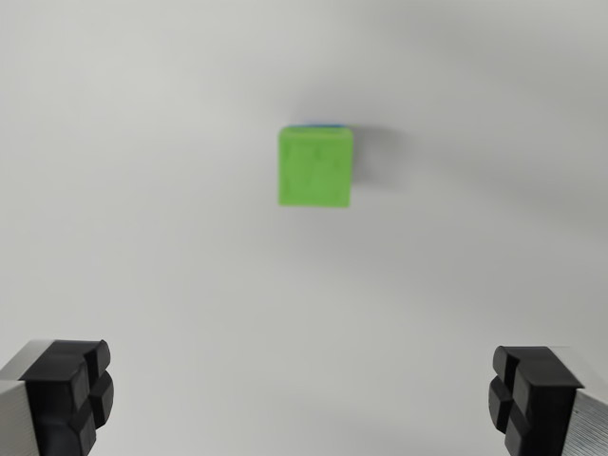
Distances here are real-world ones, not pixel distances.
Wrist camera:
- Measure how far pixel column 474, row 107 and pixel column 7, row 353 are from each other.
- 54.7 centimetres
- distance from pixel column 325, row 41 to pixel column 325, row 156?
- 13.8 centimetres
- How much further from the lens than pixel column 293, row 137 is pixel column 538, row 284?
- 13.8 centimetres
- What's the distance to pixel column 474, row 107 from the camera position?
- 44.2 centimetres
